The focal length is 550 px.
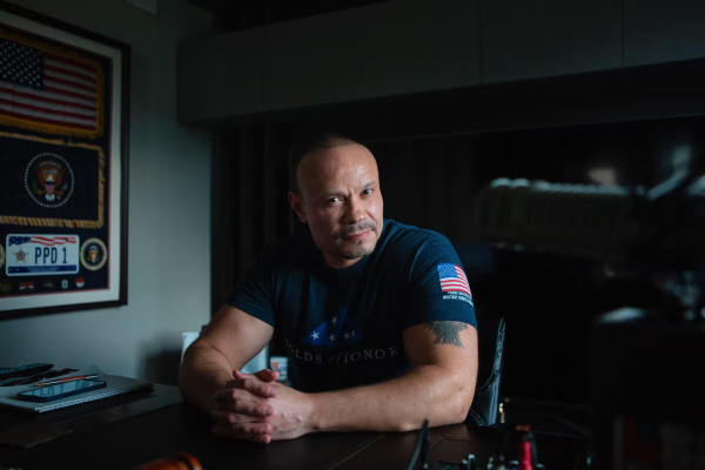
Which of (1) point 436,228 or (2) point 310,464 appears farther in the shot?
(1) point 436,228

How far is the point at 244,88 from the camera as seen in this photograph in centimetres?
303

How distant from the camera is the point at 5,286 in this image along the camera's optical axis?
2352 millimetres

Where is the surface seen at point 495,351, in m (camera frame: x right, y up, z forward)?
(0.38, -0.31, 1.47)

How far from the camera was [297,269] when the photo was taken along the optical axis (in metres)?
1.56

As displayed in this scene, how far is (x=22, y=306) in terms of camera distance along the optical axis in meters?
2.42

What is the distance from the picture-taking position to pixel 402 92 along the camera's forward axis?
260 centimetres

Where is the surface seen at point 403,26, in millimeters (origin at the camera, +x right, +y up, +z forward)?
(241, 984, 2586)

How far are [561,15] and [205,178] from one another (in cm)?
218

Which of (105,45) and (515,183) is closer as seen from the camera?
(515,183)

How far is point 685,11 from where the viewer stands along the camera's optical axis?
2.06 m

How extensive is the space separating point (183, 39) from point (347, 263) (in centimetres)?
236

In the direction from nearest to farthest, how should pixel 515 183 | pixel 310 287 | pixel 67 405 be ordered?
pixel 515 183
pixel 67 405
pixel 310 287

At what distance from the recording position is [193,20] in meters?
3.33

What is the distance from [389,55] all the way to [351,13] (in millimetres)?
316

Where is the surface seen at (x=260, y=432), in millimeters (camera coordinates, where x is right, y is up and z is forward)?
(-165, -353, 978)

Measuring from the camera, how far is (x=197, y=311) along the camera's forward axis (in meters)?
3.35

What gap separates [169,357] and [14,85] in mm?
1627

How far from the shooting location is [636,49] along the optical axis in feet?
7.02

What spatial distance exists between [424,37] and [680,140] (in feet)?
3.91

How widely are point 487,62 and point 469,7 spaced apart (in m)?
0.27

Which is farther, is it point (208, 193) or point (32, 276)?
point (208, 193)

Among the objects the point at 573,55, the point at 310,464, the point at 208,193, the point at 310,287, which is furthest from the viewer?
the point at 208,193
